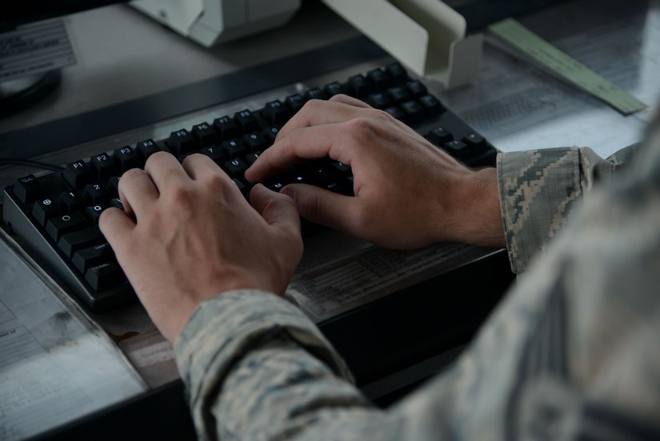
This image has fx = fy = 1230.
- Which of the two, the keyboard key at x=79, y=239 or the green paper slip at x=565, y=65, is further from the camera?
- The green paper slip.
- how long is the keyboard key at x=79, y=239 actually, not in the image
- 29 mm.
